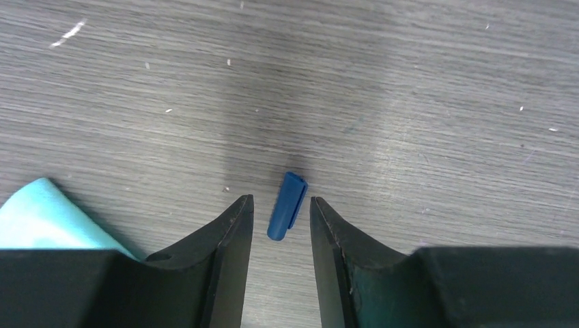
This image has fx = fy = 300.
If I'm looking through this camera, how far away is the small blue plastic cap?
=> 169 mm or so.
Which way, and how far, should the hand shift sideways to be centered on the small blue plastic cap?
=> 4 mm right, approximately.
